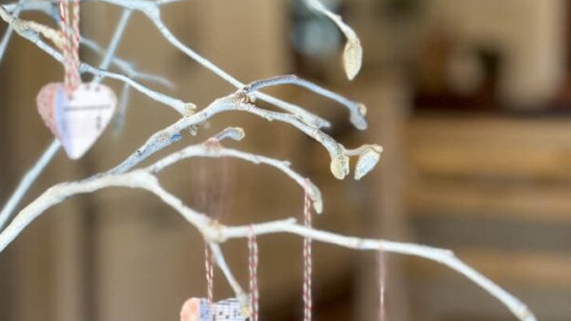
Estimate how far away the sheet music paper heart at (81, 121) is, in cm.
47.6
